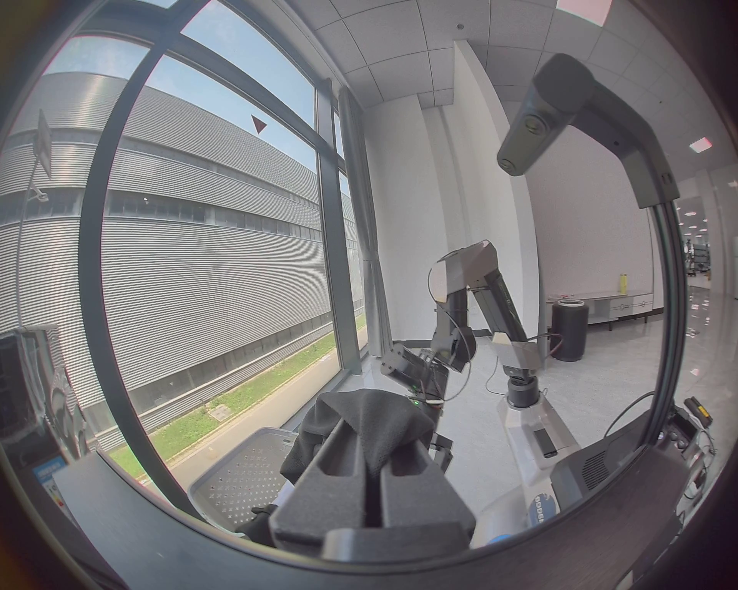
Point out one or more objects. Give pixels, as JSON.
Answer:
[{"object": "garment", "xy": [369, 414]}]

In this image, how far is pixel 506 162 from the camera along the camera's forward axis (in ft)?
0.438
